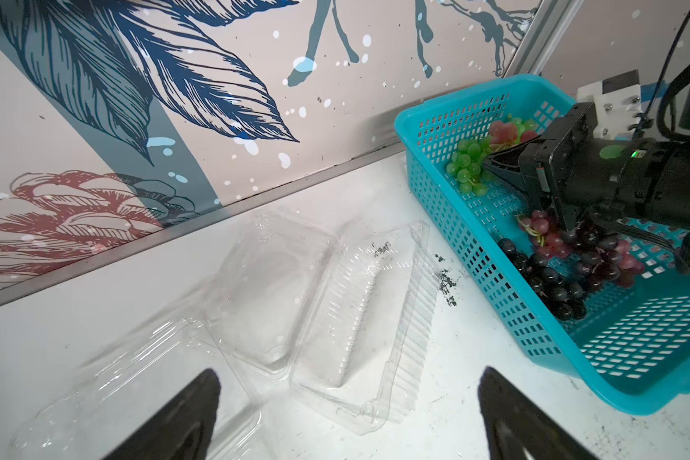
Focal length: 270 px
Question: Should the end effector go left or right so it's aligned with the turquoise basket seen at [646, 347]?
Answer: Right.

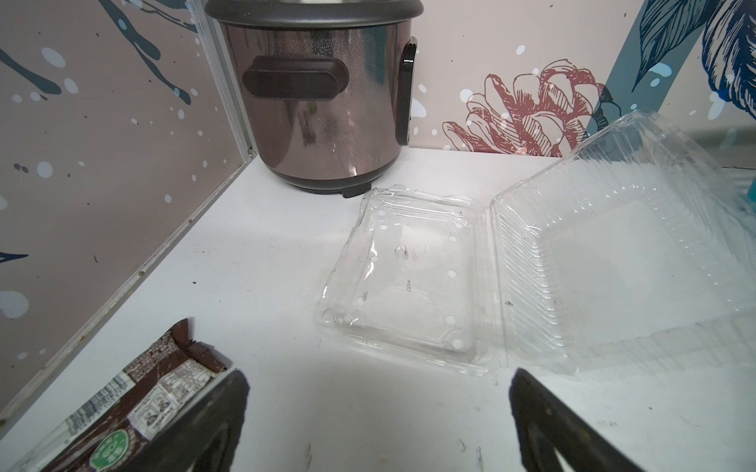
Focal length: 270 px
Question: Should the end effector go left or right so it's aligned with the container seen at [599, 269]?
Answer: Right.

